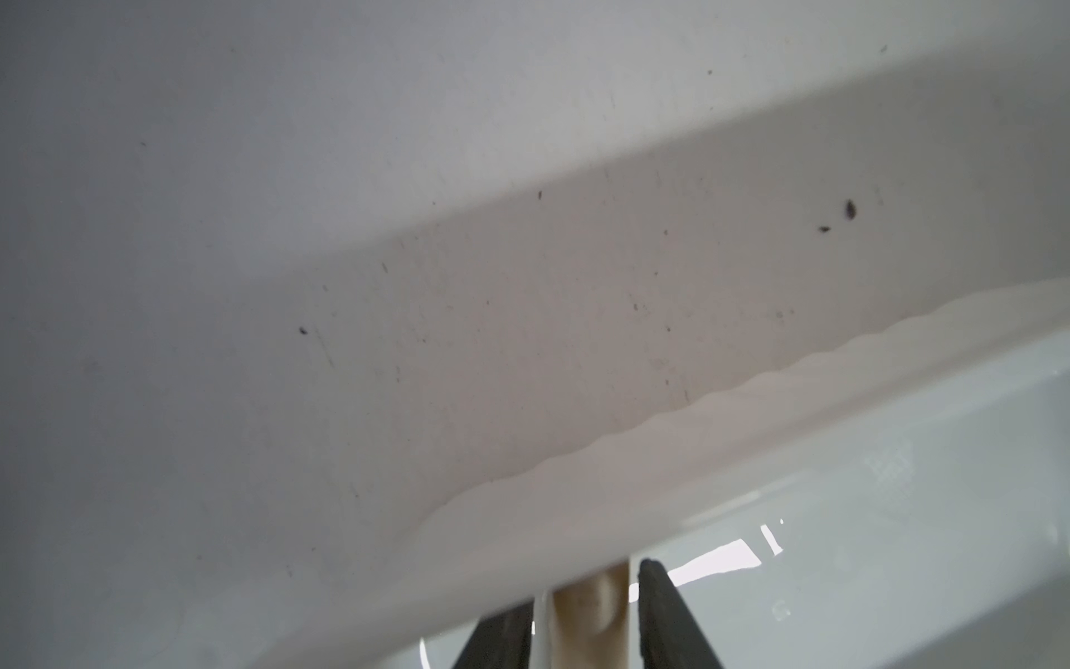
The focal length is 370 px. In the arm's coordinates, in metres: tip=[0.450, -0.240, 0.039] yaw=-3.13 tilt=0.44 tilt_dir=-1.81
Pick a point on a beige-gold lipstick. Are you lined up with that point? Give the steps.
Beige-gold lipstick: at (590, 613)
Going straight down, the gripper lands at: (569, 572)
Error right in the picture ≈ 0.004 m
Error up in the picture ≈ -0.006 m
Picture right, in the arm's axes = (cos(yaw), sin(yaw)) = (cos(-3.13), sin(-3.13)) = (-1.000, -0.012)
Picture up, in the arm's axes = (-sin(yaw), cos(yaw)) = (0.012, -1.000)
Move = error right · picture right + error up · picture up = 0.004 · (-1.000, -0.012) + (-0.006) · (0.012, -1.000) = (-0.004, 0.006) m
Target = tip + move = (0.450, -0.240) + (-0.004, 0.006) = (0.446, -0.234) m
Length of the move = √((-0.004)² + 0.006²) = 0.007 m
Lined up (within 0.02 m)? 0.007 < 0.02, so yes
